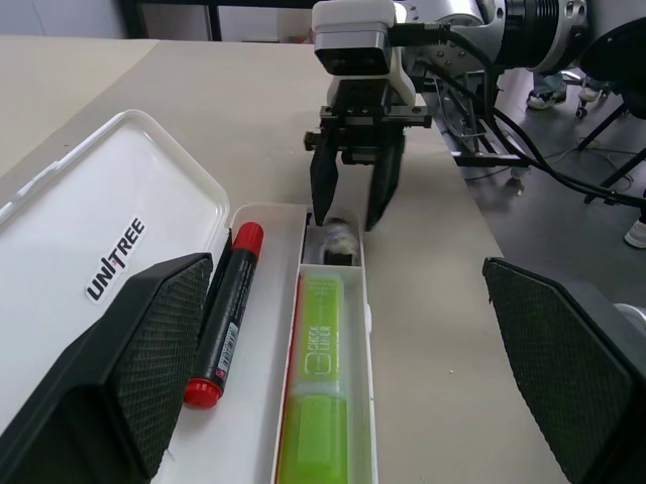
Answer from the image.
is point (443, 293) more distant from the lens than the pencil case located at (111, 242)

yes

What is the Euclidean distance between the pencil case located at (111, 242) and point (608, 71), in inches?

14.1

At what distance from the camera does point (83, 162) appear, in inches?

7.3

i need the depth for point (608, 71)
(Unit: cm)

29.6

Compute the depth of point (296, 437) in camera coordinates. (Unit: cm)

16.4

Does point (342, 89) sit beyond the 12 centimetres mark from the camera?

yes

